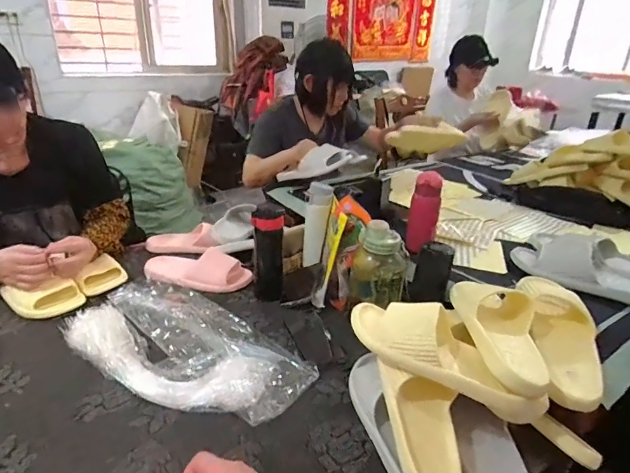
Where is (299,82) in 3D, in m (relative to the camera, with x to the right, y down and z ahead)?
(-0.056, -0.552, 1.443)

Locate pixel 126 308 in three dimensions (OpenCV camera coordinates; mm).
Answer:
(-385, 146, 840)

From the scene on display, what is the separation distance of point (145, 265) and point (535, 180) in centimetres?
126.2

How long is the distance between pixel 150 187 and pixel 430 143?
4.655 feet

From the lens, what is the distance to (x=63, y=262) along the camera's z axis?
0.878 m

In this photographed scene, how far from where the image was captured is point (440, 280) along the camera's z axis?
0.799 m

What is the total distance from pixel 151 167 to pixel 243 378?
67.81 inches

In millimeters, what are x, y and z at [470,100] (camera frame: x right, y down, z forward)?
(833, -731, 2171)

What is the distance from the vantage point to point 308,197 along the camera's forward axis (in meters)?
1.001

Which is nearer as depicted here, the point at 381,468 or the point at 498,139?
the point at 381,468

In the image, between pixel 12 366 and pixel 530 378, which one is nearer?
pixel 530 378

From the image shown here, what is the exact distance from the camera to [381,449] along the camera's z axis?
1.907 ft

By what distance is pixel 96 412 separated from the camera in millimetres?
632

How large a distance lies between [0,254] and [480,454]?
937mm

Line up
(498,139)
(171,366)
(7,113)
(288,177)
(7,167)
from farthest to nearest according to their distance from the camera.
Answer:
(498,139)
(288,177)
(7,167)
(7,113)
(171,366)

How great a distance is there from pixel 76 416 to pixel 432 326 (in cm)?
54.5

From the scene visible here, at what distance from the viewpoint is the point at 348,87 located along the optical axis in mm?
1450

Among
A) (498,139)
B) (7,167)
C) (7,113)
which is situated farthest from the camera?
(498,139)

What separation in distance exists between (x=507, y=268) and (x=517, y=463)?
1.379 ft

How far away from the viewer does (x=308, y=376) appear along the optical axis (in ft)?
2.314

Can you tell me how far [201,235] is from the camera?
1.113m

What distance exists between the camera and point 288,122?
1975 millimetres

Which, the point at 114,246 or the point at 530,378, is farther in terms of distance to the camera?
the point at 114,246
